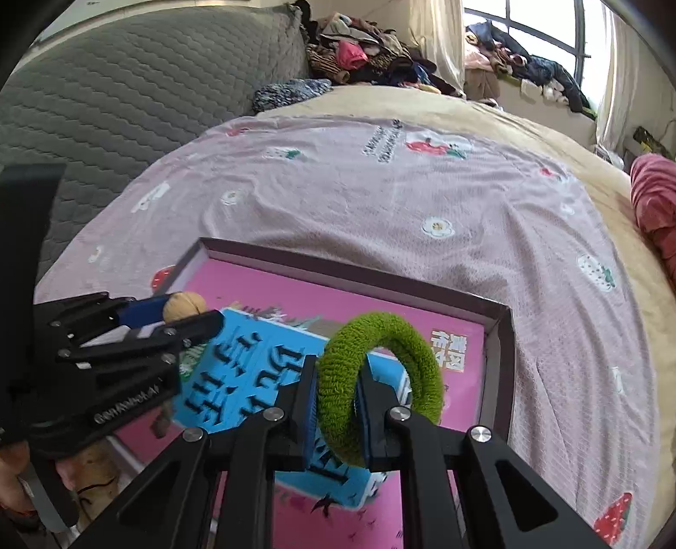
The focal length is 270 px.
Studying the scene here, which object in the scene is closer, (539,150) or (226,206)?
(226,206)

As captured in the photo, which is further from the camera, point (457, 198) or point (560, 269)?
point (457, 198)

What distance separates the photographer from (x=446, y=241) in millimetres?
258

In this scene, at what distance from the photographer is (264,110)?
0.86 metres

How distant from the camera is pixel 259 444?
0.185 feet

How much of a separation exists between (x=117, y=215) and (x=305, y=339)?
468 mm

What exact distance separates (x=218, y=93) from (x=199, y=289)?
858mm

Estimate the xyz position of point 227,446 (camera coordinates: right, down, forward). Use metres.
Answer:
(-0.032, 0.048, 0.058)

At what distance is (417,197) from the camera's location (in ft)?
1.02

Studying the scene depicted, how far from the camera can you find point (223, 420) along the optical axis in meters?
0.16

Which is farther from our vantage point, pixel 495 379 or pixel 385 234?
pixel 385 234

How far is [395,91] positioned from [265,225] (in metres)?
1.13

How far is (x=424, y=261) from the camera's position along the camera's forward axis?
0.797ft

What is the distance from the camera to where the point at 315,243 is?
0.865 ft

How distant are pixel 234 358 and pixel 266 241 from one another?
13.2 cm

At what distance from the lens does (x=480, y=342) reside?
18.6 centimetres

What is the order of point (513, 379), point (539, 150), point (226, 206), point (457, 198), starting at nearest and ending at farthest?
point (513, 379) → point (457, 198) → point (226, 206) → point (539, 150)

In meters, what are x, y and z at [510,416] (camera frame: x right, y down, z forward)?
(0.110, 0.087, 0.123)

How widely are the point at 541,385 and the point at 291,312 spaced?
0.733ft

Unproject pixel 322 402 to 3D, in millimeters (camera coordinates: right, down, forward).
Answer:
(-6, 47, 90)

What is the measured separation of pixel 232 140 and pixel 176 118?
311mm

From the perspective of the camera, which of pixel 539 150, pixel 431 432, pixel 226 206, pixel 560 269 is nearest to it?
pixel 431 432

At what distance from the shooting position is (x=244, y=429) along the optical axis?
0.202 feet
